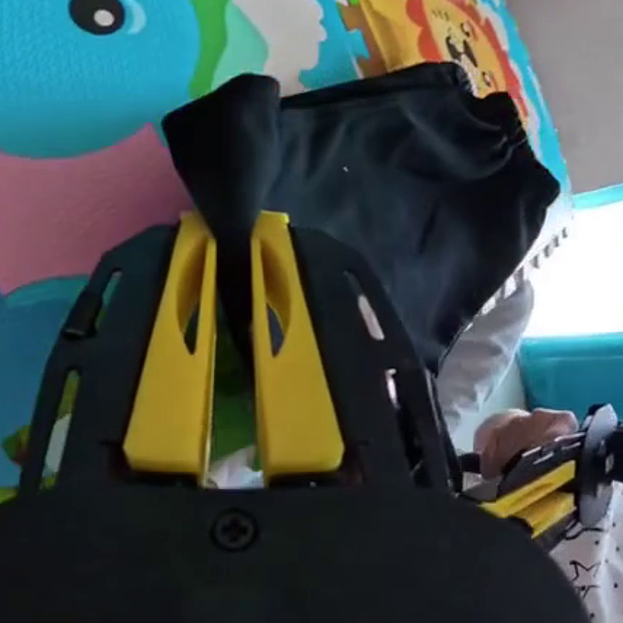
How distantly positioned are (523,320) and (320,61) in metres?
0.568

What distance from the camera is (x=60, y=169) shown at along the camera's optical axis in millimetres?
213

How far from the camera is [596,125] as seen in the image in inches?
55.01

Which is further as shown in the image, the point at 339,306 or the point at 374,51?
the point at 374,51

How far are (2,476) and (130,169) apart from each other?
8.54 inches

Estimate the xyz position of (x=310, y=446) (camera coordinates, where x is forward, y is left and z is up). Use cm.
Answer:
(7.1, 0.0, -2.3)

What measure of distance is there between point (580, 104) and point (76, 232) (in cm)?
191.4

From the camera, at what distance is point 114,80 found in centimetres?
23.1

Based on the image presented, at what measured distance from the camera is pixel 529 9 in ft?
4.338

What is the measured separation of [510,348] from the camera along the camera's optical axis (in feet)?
2.284

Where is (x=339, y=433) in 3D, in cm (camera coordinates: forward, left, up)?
(7.3, -0.5, -2.2)

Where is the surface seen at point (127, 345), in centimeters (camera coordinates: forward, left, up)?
(7.8, 3.7, -0.8)

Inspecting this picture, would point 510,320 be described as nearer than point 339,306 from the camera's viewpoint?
No

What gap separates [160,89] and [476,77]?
0.567 meters

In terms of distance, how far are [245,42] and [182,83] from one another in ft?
0.281

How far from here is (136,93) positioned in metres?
0.243

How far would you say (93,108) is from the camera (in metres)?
0.223

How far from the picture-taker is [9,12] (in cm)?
17.4

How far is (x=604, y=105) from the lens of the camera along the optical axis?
132.8 centimetres

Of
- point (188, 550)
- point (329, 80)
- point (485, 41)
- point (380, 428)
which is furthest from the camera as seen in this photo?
point (485, 41)

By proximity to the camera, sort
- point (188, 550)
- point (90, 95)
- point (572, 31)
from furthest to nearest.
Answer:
point (572, 31)
point (90, 95)
point (188, 550)

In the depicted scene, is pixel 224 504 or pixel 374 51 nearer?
pixel 224 504

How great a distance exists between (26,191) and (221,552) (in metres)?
0.240
